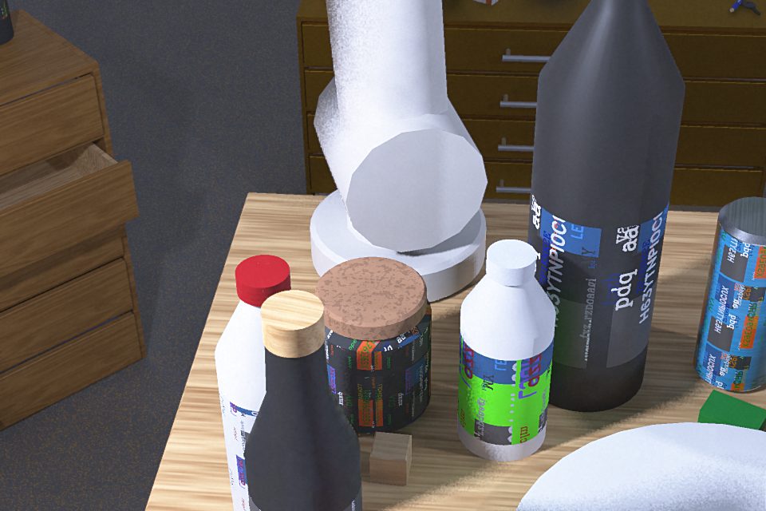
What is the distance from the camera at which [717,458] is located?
2.694 ft

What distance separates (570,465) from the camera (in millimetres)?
813

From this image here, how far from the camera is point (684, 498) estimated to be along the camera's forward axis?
2.638ft

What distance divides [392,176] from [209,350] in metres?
0.186

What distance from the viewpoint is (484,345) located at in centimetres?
78.4

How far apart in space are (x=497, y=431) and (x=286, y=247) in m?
0.285

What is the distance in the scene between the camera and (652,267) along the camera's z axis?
81.8cm

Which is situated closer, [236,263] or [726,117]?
[236,263]

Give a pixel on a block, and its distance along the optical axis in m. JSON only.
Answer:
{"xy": [732, 412], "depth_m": 0.854}

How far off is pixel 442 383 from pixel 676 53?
1560 mm

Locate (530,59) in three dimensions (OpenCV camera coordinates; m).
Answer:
(0.266, -0.354, 2.301)

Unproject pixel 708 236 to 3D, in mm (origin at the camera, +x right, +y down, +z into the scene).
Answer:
(266, -15, 1036)

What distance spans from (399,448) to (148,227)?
1.908m

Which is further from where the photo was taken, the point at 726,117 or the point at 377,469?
the point at 726,117

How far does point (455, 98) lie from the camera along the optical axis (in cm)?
240.2

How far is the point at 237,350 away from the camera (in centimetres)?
70.7

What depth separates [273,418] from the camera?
627 mm

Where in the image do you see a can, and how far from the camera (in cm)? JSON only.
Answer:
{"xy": [735, 301], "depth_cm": 83.9}

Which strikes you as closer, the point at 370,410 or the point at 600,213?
the point at 600,213
